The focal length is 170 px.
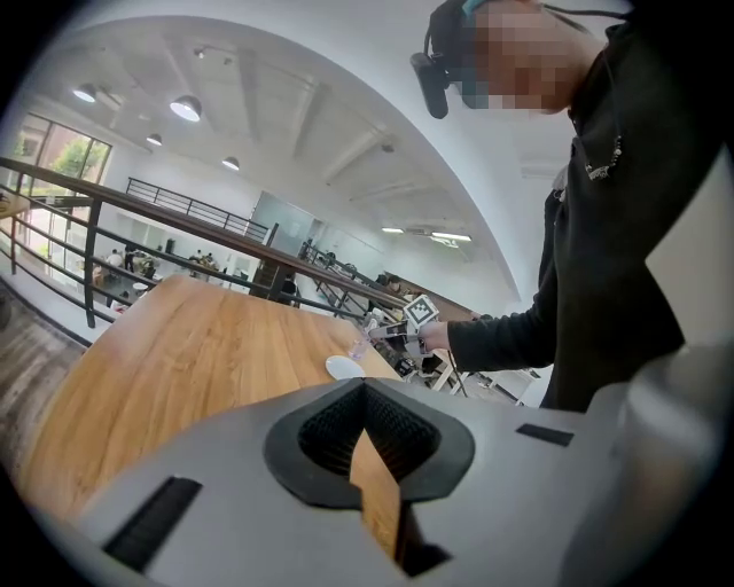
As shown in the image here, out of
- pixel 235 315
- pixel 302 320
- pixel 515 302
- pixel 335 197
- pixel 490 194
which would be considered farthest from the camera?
pixel 335 197

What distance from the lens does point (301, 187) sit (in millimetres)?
4645

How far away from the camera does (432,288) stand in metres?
4.462

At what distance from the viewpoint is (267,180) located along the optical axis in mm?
4145

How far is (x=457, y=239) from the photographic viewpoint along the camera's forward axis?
3.210m

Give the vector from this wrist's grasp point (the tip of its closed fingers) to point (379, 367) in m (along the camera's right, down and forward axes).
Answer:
(0.053, 0.241, 0.548)

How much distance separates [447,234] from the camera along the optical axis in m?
3.281

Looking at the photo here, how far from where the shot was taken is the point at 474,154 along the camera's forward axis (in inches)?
39.56

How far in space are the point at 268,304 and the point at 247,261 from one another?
15.232 feet

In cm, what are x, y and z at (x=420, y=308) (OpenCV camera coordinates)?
(14.2, 3.8, 42.2)

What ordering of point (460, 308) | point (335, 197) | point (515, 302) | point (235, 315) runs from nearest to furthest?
point (235, 315)
point (515, 302)
point (460, 308)
point (335, 197)

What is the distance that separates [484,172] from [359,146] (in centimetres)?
273.4

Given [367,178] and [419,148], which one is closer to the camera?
[419,148]

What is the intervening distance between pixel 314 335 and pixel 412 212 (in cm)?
441.1

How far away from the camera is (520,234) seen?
176.5 centimetres

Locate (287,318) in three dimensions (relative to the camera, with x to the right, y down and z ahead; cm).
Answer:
(-32.3, 10.4, 69.7)

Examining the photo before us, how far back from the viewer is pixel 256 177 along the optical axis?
12.984 feet

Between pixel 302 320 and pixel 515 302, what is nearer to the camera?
pixel 302 320

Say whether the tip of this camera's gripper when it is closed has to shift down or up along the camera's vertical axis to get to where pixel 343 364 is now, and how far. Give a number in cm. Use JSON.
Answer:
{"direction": "down", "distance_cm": 18.2}

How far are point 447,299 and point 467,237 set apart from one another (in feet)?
5.372

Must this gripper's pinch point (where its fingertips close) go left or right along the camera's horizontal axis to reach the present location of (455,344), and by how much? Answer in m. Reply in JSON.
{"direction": "right", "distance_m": 0.218}

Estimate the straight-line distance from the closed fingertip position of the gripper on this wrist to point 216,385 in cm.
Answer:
40.0

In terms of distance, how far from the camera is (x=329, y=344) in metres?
0.655

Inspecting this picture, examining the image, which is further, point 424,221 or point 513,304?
point 424,221

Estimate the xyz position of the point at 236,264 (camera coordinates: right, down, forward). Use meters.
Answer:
(-3.557, -0.830, 4.221)

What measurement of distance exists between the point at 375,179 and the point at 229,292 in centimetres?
416.8

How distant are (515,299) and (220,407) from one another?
400.4cm
